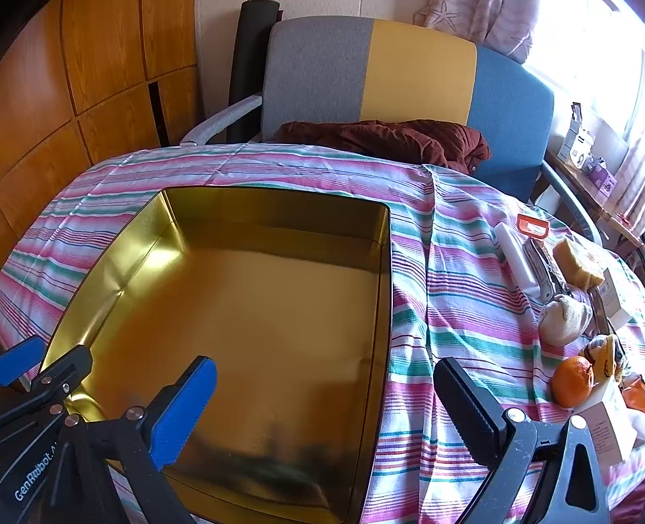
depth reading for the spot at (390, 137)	55.7 centimeters
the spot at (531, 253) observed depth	24.7 centimeters
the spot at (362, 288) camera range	23.9 centimeters
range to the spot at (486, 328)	21.1 centimeters
